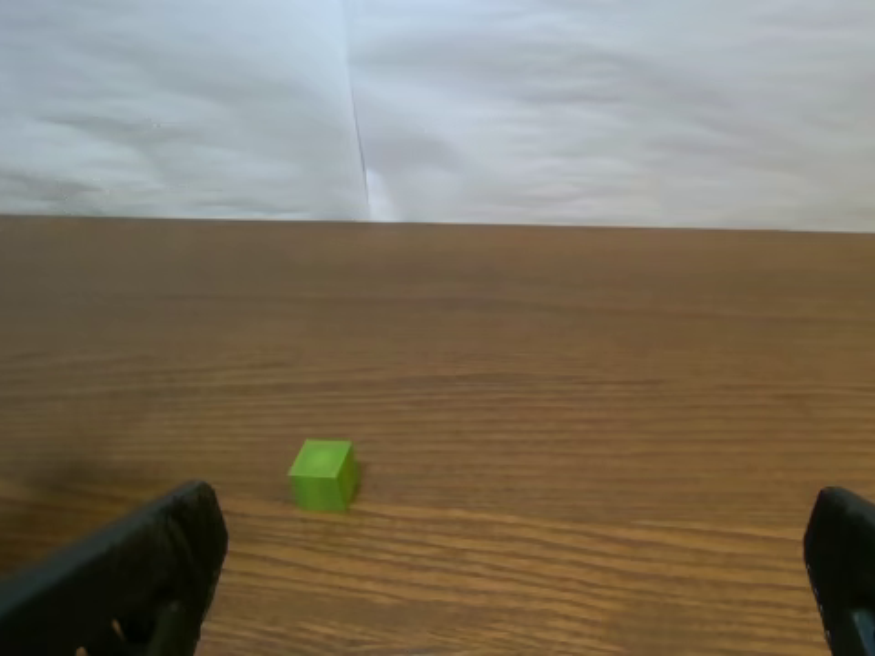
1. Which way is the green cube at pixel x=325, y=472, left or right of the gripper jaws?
left
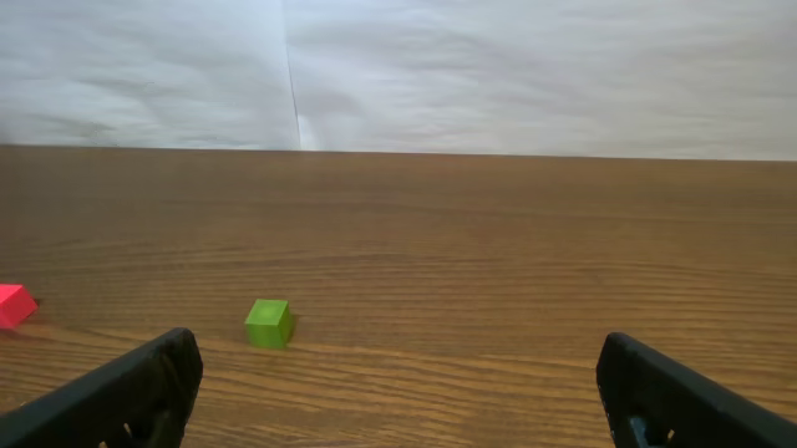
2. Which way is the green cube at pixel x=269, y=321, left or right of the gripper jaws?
left
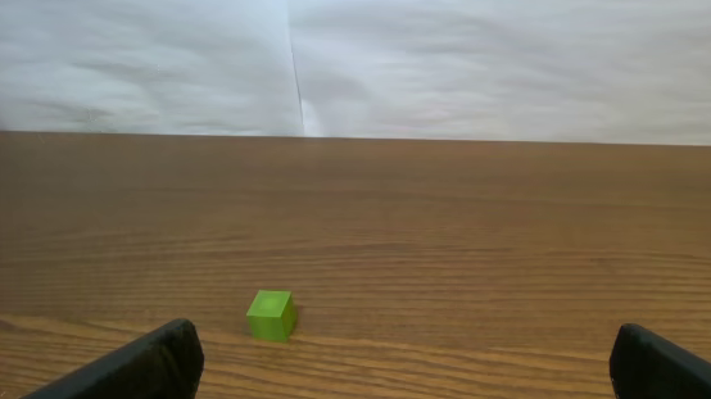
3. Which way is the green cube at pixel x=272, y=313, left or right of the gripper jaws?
left
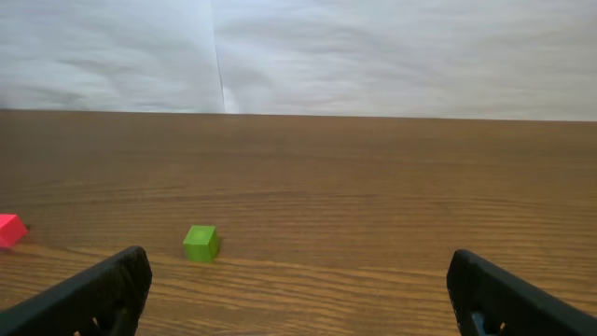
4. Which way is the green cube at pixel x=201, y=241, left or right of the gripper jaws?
left
